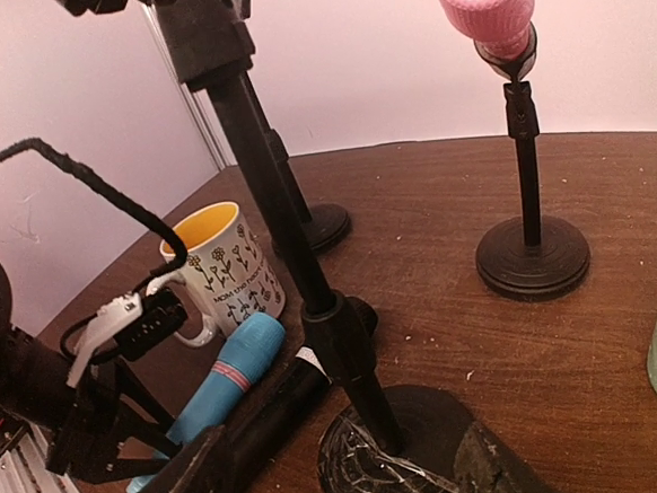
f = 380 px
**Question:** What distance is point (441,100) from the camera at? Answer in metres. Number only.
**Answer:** 0.618

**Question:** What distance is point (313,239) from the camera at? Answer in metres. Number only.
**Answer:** 0.464

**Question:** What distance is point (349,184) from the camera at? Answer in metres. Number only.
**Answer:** 0.600

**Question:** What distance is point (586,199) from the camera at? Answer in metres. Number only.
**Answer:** 0.367

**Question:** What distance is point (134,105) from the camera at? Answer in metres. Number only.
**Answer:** 0.784

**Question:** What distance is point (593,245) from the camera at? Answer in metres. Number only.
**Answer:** 0.310

